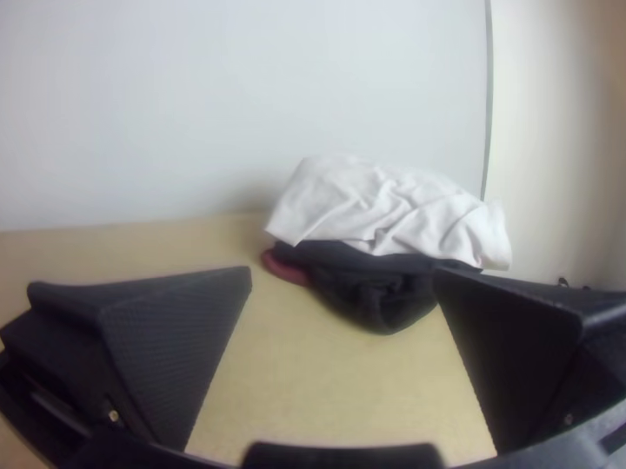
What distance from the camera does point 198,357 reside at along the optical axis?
0.246ft

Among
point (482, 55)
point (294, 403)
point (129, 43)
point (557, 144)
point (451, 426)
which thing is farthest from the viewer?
point (557, 144)

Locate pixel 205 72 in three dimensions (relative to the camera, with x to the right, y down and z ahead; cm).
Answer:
(-24.4, -34.2, 55.1)

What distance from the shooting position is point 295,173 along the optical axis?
43.7 centimetres

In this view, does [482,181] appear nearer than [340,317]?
No

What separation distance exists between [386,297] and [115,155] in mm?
695

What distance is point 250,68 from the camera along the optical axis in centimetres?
55.9

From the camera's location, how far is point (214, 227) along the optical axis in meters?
0.527

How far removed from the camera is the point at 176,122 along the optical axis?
59.4 cm

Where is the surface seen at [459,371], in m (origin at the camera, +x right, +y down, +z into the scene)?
(0.120, 0.121, 0.214)

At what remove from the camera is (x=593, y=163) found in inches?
28.86

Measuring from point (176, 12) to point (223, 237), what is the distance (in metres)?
0.511

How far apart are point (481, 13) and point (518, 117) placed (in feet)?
1.037

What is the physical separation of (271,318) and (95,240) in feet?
1.455

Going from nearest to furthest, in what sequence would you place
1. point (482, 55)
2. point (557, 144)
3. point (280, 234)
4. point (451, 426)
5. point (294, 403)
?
1. point (451, 426)
2. point (294, 403)
3. point (280, 234)
4. point (482, 55)
5. point (557, 144)

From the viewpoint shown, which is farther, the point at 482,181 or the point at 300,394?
the point at 482,181

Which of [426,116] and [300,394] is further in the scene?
[426,116]

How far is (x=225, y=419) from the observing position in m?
0.194

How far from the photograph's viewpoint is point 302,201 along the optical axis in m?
0.378

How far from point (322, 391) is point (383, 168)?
300 mm

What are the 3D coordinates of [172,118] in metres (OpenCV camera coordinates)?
(-0.326, -0.251, 0.588)

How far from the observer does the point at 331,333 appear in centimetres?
27.9

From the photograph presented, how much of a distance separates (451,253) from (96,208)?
82.6 centimetres
